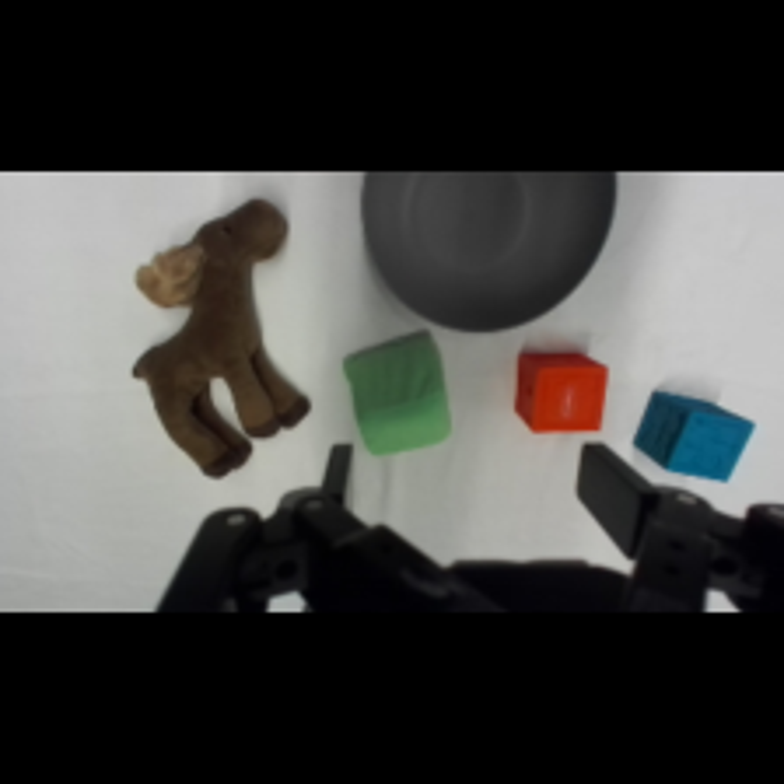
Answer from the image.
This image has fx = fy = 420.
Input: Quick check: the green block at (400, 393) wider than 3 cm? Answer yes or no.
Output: yes
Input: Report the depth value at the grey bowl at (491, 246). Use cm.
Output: 34.6 cm
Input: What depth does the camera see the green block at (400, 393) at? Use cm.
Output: 35.0 cm
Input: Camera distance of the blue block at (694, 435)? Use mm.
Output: 346 mm
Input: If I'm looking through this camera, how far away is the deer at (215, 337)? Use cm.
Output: 32.8 cm
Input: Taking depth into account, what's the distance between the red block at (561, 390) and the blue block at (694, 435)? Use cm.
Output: 11.9 cm
